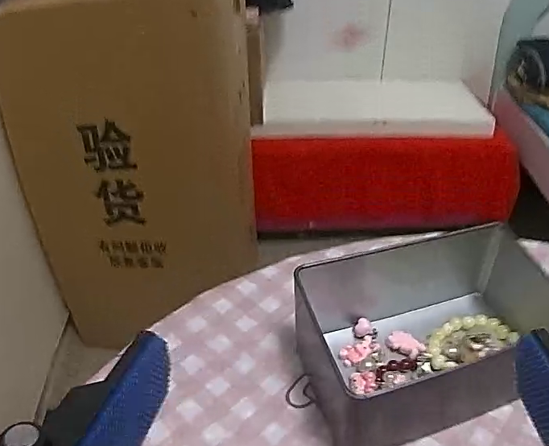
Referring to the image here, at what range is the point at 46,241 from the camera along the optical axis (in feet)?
3.313

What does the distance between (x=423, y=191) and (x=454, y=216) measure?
0.146 metres

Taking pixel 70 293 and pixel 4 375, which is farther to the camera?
pixel 70 293

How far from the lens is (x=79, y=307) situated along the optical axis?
112.0cm

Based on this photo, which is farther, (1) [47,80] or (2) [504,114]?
(2) [504,114]

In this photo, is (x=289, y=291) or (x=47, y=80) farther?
(x=47, y=80)

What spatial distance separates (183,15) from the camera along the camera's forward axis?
70.8 centimetres

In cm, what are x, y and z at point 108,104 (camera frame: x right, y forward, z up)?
(-29.0, 80.7, 19.9)

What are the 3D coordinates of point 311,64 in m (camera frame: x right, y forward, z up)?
(0.107, 1.502, 0.493)

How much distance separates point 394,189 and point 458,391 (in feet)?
3.747

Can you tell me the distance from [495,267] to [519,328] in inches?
1.80

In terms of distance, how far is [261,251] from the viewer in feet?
4.768

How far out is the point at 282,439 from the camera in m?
0.266

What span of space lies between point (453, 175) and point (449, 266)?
1072mm

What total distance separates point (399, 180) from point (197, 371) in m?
1.104

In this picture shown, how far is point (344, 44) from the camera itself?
4.790ft

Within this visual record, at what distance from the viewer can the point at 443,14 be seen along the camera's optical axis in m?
1.378

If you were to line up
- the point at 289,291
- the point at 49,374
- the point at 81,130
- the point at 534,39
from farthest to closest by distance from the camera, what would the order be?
the point at 534,39 → the point at 49,374 → the point at 81,130 → the point at 289,291

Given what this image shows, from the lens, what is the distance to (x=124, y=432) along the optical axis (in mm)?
92

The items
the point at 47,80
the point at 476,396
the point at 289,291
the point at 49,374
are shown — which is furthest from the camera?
the point at 49,374

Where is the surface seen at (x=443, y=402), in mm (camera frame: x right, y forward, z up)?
(85, 236, -95)

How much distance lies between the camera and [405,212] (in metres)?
1.390

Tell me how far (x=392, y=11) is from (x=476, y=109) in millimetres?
394
